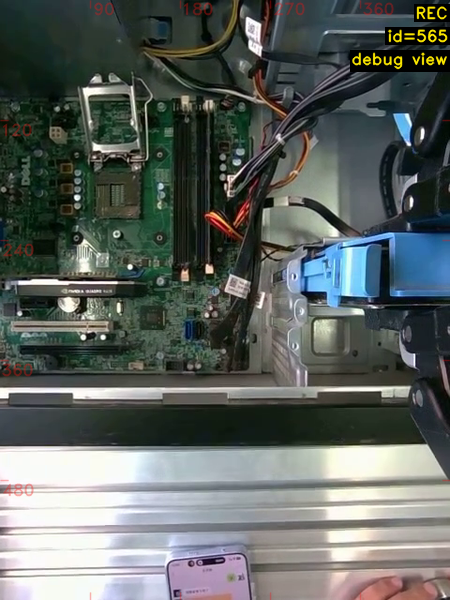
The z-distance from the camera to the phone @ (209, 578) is 34.0 centimeters.
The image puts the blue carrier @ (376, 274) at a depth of 12.0 centimeters.
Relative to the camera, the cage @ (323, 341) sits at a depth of 34.7 centimeters.
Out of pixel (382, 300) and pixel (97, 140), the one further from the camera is pixel (97, 140).
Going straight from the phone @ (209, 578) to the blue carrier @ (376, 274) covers 35.1 centimeters.
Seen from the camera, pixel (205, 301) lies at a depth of 33.3 centimeters.
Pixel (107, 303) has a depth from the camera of 33.2 centimeters.
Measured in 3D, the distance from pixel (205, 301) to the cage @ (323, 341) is 11.6 centimeters.
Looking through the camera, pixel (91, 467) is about 35.0 centimeters away.
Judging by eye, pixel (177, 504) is 35.0 centimeters from the camera.
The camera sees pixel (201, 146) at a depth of 32.5 centimeters.
